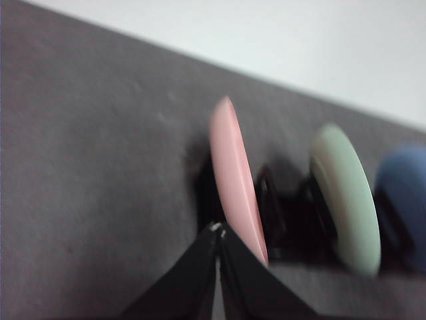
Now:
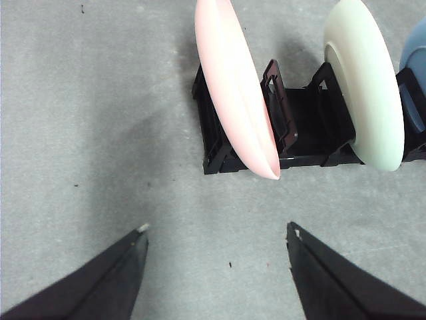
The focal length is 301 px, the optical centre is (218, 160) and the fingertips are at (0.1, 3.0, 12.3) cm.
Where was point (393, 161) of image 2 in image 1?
[371, 260]
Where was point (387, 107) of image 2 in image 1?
[364, 214]
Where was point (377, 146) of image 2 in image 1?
[357, 245]
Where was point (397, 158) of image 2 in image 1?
[375, 259]
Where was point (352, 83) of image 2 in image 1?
[334, 190]
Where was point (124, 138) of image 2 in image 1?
[127, 214]
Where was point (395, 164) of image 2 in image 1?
[373, 264]
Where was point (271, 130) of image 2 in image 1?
[261, 223]
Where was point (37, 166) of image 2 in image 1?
[39, 226]
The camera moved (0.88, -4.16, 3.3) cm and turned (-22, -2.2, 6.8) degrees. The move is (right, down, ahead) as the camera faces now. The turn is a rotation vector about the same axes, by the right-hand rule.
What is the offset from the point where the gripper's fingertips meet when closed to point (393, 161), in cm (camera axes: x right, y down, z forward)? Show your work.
In image 1: (371, 260)
Lens distortion: small
Without the rotation = (371, 260) rotated by (22, 2.2, -6.8) degrees = (383, 123)
Parallax in y = 123 − 161 = -38 px
Pixels from centre = 123 − 160 = -37 px
Depth = (focal length × move down − pixels from centre × move ahead) ÷ parallax = (301 × (-4.16) − (-37) × 3.3) ÷ (-38) = (-1252.16 − (-122.1)) ÷ (-38) = -1130.06 ÷ (-38) = 29.7 cm
Right of the camera ≈ 17.1 cm
Down from the camera ≈ 0.1 cm
From the fingertips = (right, down, depth) − fingertips = (17.1, 0.1, 29.7) − (0.1, 3.0, 12.3) = (17.0, -2.9, 17.4) cm
Would closing now pinch that exact spot? no
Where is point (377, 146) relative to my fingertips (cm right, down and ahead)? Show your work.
In image 1: (357, 245)
Lens distortion: small
Without the rotation = (357, 245) rotated by (22, 2.2, -6.8) degrees = (370, 110)
Parallax in y = 110 − 146 = -36 px
Pixels from centre = 110 − 160 = -50 px
Depth = (focal length × move down − pixels from centre × move ahead) ÷ parallax = (301 × (-4.16) − (-50) × 3.3) ÷ (-36) = (-1252.16 − (-165)) ÷ (-36) = -1087.16 ÷ (-36) = 30.2 cm
Right of the camera = (x − centre x) × depth ÷ focal length = (377 − 218) × 30.2 ÷ 301 = 16.0 cm
Down from the camera = (y − centre y) × depth ÷ focal length = (146 − 160) × 30.2 ÷ 301 = -1.4 cm
From the fingertips = (right, down, depth) − fingertips = (16.0, -1.4, 30.2) − (0.1, 3.0, 12.3) = (15.9, -4.4, 17.9) cm
Would closing now pinch that exact spot? no
